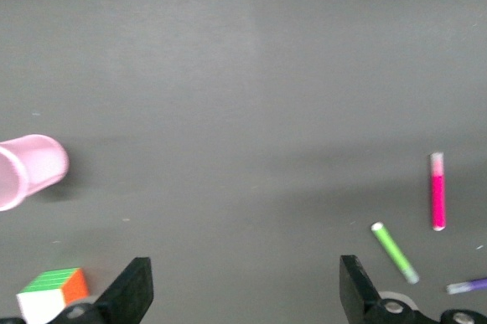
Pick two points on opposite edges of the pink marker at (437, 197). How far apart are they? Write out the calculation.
Physical size ≈ 13.1 cm
Opposite edges: (436, 152), (439, 230)
Size in pixels = √((439 − 436)² + (230 − 152)²) = 78 px
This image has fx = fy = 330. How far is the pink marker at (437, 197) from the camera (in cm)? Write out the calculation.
Depth = focal length × physical size / size in pixels = 330 × 13.1 / 78 = 55.4 cm
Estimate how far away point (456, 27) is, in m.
0.474
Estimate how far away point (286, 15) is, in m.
0.464
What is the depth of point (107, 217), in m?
0.519
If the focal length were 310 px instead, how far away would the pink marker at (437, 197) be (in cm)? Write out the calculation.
Depth = focal length × physical size / size in pixels = 310 × 13.1 / 78 = 52.1 cm
